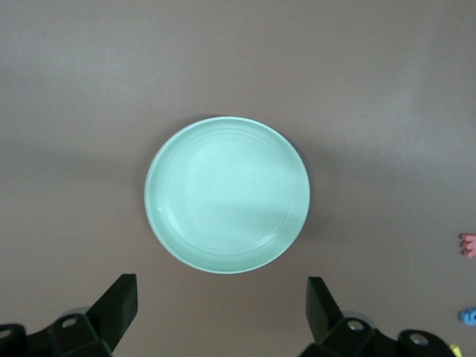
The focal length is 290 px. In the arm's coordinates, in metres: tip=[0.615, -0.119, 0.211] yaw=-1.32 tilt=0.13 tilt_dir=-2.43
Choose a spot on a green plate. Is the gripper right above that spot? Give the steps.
Green plate: at (227, 195)
Where the gripper would land: (222, 196)
Error right in the image ≈ 0.007 m
Error up in the image ≈ 0.001 m
Image right, in the arm's axes = (cos(yaw), sin(yaw)) = (cos(-1.32), sin(-1.32)) = (0.248, -0.969)
Image up, in the arm's axes = (-sin(yaw), cos(yaw)) = (0.969, 0.248)
Move = error right × image right + error up × image up = 0.007 × (0.248, -0.969) + 0.001 × (0.969, 0.248) = (0.003, -0.007) m
New position = tip + move = (0.615, -0.119) + (0.003, -0.007) = (0.618, -0.126) m
Distance to move = √(0.003² + (-0.007)²) = 0.008 m
Lined up (within 0.02 m)? 0.008 < 0.02, so yes
